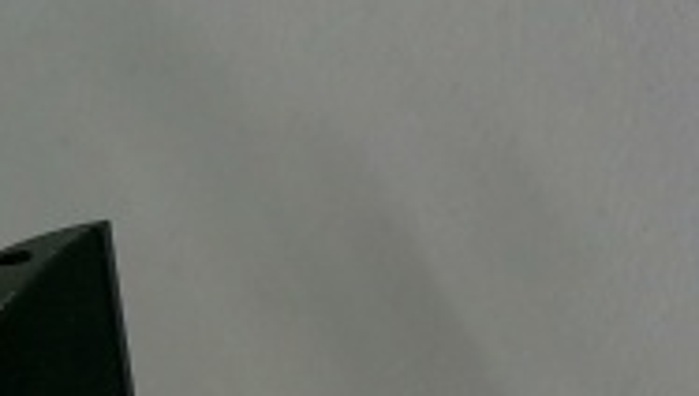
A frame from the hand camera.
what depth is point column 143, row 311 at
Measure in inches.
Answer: 7.1 inches
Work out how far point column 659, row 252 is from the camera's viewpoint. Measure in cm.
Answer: 17.6 centimetres
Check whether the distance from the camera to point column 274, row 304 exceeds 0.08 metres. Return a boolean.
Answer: True
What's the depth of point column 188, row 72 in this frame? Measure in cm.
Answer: 17.7 centimetres
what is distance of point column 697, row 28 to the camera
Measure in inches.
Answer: 6.8 inches
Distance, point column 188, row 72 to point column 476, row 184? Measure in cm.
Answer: 6.6 centimetres
